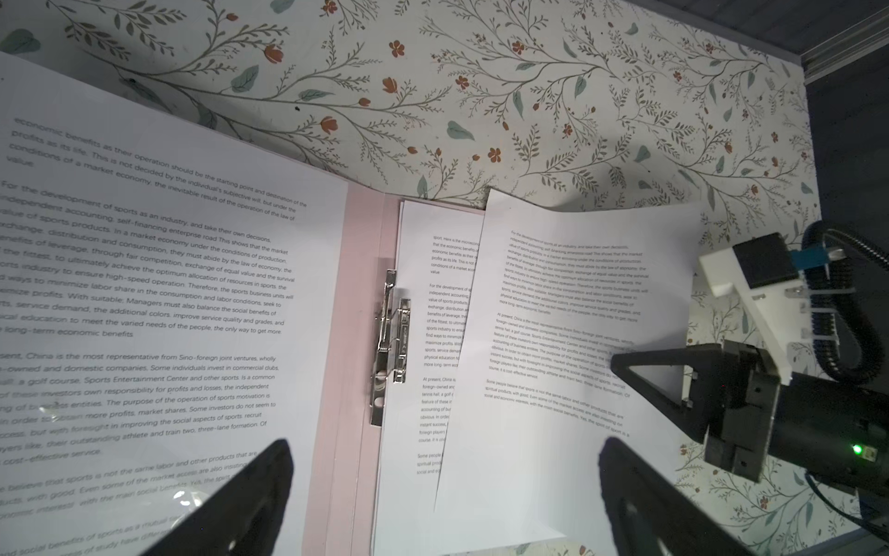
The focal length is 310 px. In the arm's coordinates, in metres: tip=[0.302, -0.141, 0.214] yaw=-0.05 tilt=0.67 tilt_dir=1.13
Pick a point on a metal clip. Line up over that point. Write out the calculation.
Metal clip: pixel (384, 346)
Going straight down, the gripper lands at: (378, 371)
Error right in the image ≈ 0.005 m
Error up in the image ≈ 0.020 m
Image right, in the arm's axes = (cos(yaw), sin(yaw)) = (cos(-0.05), sin(-0.05)) = (0.999, -0.050)
Image up, in the arm's axes = (-sin(yaw), cos(yaw)) = (0.050, 0.999)
Move = error right · image right + error up · image up = 0.005 · (0.999, -0.050) + 0.020 · (0.050, 0.999) = (0.006, 0.020) m
Target = tip + move = (0.302, -0.141) + (0.006, 0.020) = (0.308, -0.121) m
Length of the move = √(0.006² + 0.020²) = 0.021 m
Lined up already (within 0.02 m)? 0.021 ≥ 0.02, so no
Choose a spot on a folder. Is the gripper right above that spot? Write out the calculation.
Folder: pixel (357, 288)
Going straight down, the gripper lands at: (378, 371)
Error right in the image ≈ -0.021 m
Error up in the image ≈ 0.070 m
Image right, in the arm's axes = (cos(yaw), sin(yaw)) = (cos(-0.05), sin(-0.05)) = (0.999, -0.050)
Image up, in the arm's axes = (-sin(yaw), cos(yaw)) = (0.050, 0.999)
Move = error right · image right + error up · image up = -0.021 · (0.999, -0.050) + 0.070 · (0.050, 0.999) = (-0.017, 0.071) m
Target = tip + move = (0.302, -0.141) + (-0.017, 0.071) = (0.285, -0.070) m
Length of the move = √((-0.017)² + 0.071²) = 0.073 m
Lined up (within 0.02 m)? 0.073 ≥ 0.02, so no
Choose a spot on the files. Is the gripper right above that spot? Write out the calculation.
Files: pixel (144, 288)
Going straight down, the gripper lands at: (378, 371)
Error right in the image ≈ -0.152 m
Error up in the image ≈ 0.060 m
Image right, in the arm's axes = (cos(yaw), sin(yaw)) = (cos(-0.05), sin(-0.05)) = (0.999, -0.050)
Image up, in the arm's axes = (-sin(yaw), cos(yaw)) = (0.050, 0.999)
Move = error right · image right + error up · image up = -0.152 · (0.999, -0.050) + 0.060 · (0.050, 0.999) = (-0.149, 0.068) m
Target = tip + move = (0.302, -0.141) + (-0.149, 0.068) = (0.153, -0.073) m
Length of the move = √((-0.149)² + 0.068²) = 0.164 m
Lined up (within 0.02 m)? 0.164 ≥ 0.02, so no
